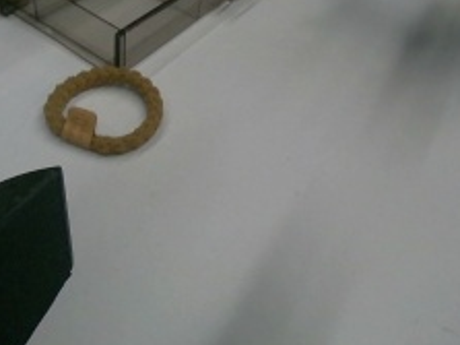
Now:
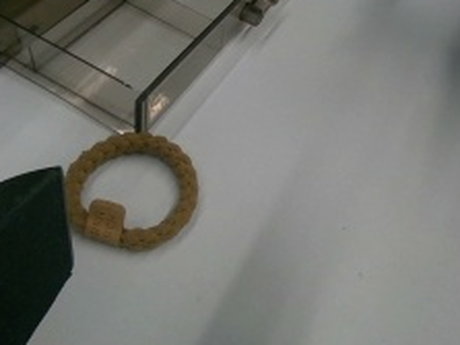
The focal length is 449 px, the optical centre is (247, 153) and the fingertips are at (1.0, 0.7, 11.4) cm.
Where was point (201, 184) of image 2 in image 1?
[166, 111]
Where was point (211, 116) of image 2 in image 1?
[183, 66]
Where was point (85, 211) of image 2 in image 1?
[63, 118]
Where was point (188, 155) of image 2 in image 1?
[158, 88]
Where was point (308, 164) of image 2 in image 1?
[263, 109]
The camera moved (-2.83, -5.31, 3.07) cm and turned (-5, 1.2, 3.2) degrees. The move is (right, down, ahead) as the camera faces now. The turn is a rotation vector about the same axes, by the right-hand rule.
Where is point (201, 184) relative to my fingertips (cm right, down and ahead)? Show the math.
In image 1: (166, 111)
Lens distortion: small
Corrected for the turn = (166, 111) rotated by (5, -1.2, -3.2) degrees = (152, 76)
Disparity in y = 76 - 184 = -108 px
Pixels from centre = 76 - 153 = -77 px
Depth = (focal length * move down - pixels from centre * move ahead) / disparity = (449 * (-5.31) - (-77) * 3.07) / (-108) = (-2384.19 - (-236.39)) / (-108) = -2147.8 / (-108) = 19.9 cm
Right of the camera = (x - centre x) * depth / focal length = (201 - 247) * 19.9 / 449 = -2.0 cm
Down from the camera = (y - centre y) * depth / focal length = (184 - 153) * 19.9 / 449 = 1.4 cm
From the fingertips = (right, down, depth) - fingertips = (-2.0, 1.4, 19.9) - (1.0, 0.7, 11.4) = (-3.0, 0.7, 8.5) cm
Between the fingers? no
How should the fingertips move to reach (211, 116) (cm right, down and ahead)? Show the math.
In image 1: (183, 66)
Lens distortion: small
Corrected for the turn = (183, 66) rotated by (5, -1.2, -3.2) degrees = (166, 28)
Disparity in y = 28 - 116 = -88 px
Pixels from centre = 28 - 153 = -125 px
Depth = (focal length * move down - pixels from centre * move ahead) / disparity = (449 * (-5.31) - (-125) * 3.07) / (-88) = (-2384.19 - (-383.75)) / (-88) = -2000.44 / (-88) = 22.7 cm
Right of the camera = (x - centre x) * depth / focal length = (211 - 247) * 22.7 / 449 = -1.8 cm
Down from the camera = (y - centre y) * depth / focal length = (116 - 153) * 22.7 / 449 = -1.9 cm
From the fingertips = (right, down, depth) - fingertips = (-1.8, -1.9, 22.7) - (1.0, 0.7, 11.4) = (-2.8, -2.6, 11.3) cm
Between the fingers? no
